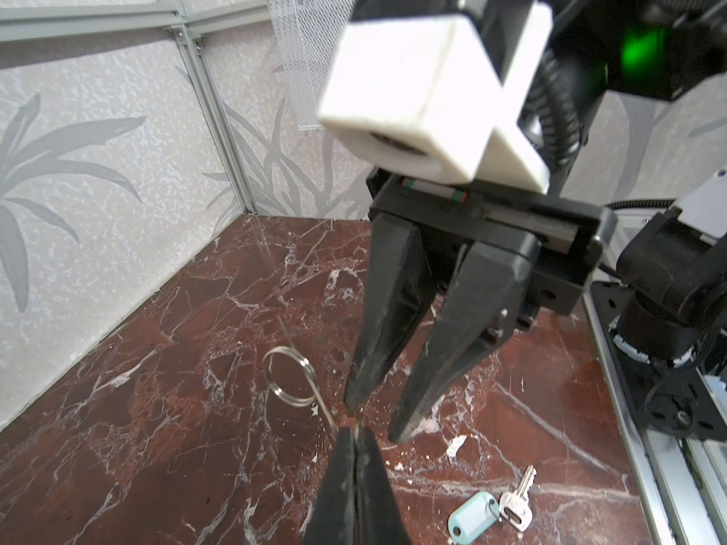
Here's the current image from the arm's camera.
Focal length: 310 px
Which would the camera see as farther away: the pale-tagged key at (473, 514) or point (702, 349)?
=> It's point (702, 349).
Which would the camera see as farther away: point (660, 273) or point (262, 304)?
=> It's point (262, 304).
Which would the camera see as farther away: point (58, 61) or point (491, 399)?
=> It's point (58, 61).
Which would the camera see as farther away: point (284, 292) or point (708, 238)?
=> It's point (284, 292).
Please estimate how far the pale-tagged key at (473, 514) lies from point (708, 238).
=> My estimate is 0.300 meters.
